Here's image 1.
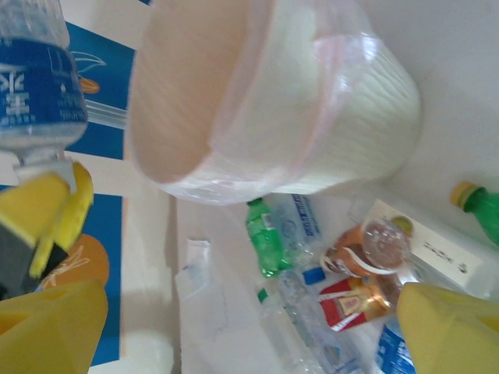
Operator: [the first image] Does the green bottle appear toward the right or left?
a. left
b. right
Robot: b
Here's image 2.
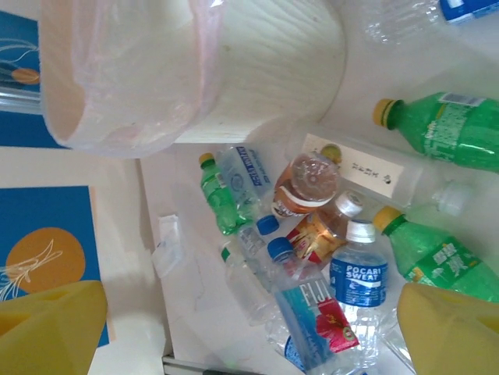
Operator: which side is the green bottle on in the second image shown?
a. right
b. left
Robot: a
